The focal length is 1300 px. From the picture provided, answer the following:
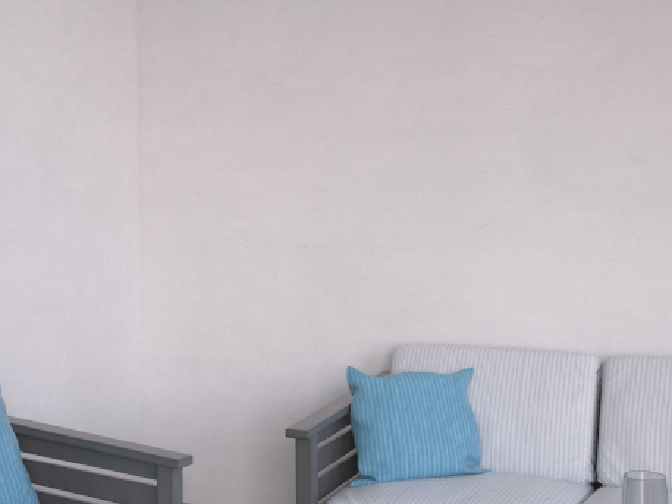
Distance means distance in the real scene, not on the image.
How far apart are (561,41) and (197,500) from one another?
2.11 metres

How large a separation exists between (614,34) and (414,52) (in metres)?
0.66

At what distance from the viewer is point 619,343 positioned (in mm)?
4226

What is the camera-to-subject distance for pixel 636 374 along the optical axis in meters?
4.00

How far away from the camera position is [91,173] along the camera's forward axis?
4.56 m

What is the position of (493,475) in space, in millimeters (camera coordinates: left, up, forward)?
(-465, -665, 3992)

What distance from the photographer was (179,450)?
16.0 ft

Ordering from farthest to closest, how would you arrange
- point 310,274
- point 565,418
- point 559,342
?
point 310,274
point 559,342
point 565,418

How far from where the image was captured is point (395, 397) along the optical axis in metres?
3.98

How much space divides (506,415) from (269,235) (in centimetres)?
111

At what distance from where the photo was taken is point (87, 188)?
4.54 m

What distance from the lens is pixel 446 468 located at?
394 centimetres

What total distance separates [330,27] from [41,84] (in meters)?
1.03

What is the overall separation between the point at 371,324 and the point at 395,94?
797 millimetres

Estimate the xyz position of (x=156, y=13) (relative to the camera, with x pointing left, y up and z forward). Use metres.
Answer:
(0.67, 0.89, 4.79)

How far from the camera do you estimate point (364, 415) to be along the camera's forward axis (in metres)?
3.97

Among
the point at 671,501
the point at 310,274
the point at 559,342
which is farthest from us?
the point at 310,274

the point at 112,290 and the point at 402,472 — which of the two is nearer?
the point at 402,472

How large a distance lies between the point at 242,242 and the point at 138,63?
0.80 metres

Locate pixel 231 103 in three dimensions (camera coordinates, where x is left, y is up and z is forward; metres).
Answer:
(0.38, 0.54, 4.70)

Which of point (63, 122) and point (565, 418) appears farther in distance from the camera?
point (63, 122)

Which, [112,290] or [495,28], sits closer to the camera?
[495,28]

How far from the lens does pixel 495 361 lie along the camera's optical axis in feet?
13.7
